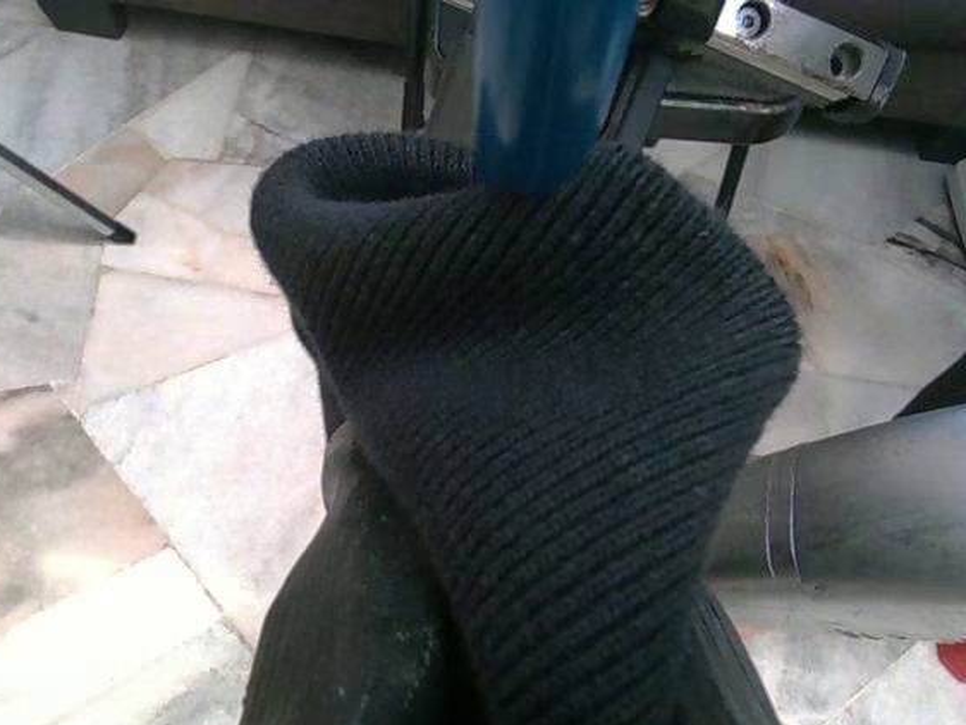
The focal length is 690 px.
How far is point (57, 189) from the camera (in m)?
0.909
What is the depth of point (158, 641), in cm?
75.6
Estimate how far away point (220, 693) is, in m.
0.741
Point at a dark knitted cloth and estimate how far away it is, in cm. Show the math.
Location: (559, 370)
Endpoints: (407, 514), (798, 350)
Apparent size = √((798 - 407)² + (514 - 350)²) = 424 px
Physical size ≈ 3.8 cm
Depth = focal length × physical size / apparent size = 690 × 3.8 / 424 = 6.2 cm
